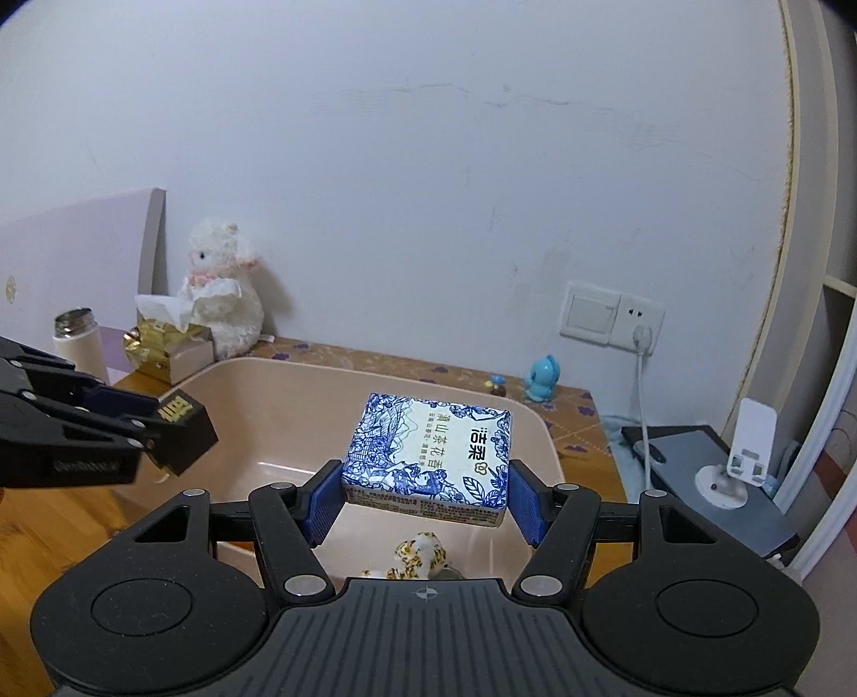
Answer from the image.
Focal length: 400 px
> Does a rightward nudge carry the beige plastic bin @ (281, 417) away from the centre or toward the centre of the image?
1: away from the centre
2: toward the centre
2
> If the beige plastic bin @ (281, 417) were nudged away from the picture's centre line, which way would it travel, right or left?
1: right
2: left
2
